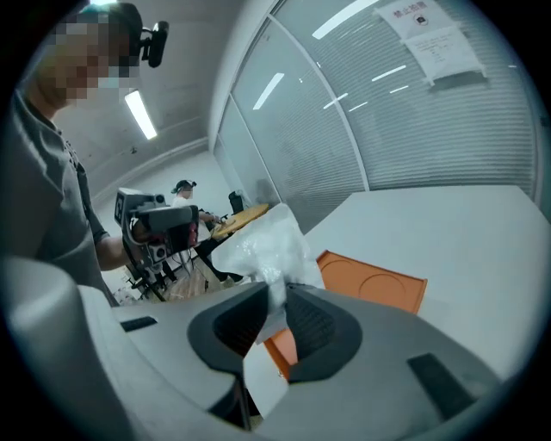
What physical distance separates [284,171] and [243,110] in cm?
93.7

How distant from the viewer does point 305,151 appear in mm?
1002

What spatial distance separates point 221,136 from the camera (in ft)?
6.870

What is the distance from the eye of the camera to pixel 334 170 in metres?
0.897

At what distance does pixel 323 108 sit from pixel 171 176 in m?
3.612

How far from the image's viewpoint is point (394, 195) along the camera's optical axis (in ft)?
1.733

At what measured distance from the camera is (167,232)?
0.604 feet

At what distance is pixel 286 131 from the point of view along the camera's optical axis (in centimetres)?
102.8

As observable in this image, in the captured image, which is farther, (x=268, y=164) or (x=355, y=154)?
(x=268, y=164)

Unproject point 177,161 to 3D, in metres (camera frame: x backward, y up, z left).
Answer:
(-2.722, 1.484, 2.544)

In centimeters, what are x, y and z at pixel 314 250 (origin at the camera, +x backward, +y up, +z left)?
(-49.7, -12.4, -15.1)

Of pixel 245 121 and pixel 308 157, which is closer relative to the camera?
pixel 308 157

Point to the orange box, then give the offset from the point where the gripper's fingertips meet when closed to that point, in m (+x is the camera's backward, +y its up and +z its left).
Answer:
(374, 288), offset (-0.079, -0.073, -0.185)

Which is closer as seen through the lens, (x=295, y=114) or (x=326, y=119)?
(x=326, y=119)

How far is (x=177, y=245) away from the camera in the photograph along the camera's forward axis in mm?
197

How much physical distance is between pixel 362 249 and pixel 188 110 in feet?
12.600

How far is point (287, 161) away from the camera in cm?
122.4

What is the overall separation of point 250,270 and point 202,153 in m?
3.866
